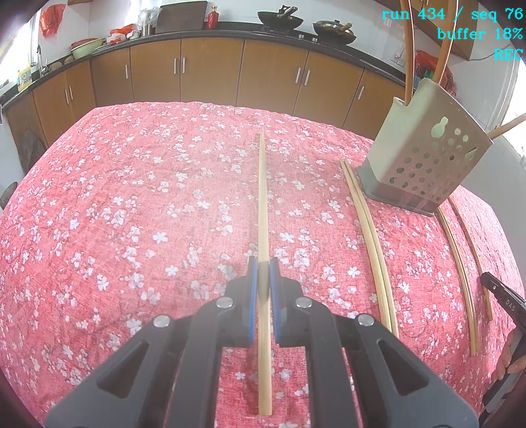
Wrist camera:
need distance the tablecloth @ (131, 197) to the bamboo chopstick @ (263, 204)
About 4.4 inches.

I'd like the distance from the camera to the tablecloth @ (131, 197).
About 5.7 inches.

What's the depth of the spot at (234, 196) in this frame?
About 6.5 inches.

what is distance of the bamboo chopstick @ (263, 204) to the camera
About 6.2 inches.

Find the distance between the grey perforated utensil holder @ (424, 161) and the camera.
About 5.9 inches.

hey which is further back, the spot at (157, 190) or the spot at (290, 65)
The spot at (290, 65).

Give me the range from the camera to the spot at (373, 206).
About 7.5 inches.

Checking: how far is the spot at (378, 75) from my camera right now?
About 36.0 inches.

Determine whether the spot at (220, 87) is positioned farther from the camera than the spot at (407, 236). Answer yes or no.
Yes.

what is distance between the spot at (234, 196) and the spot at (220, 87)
About 47.5 inches.

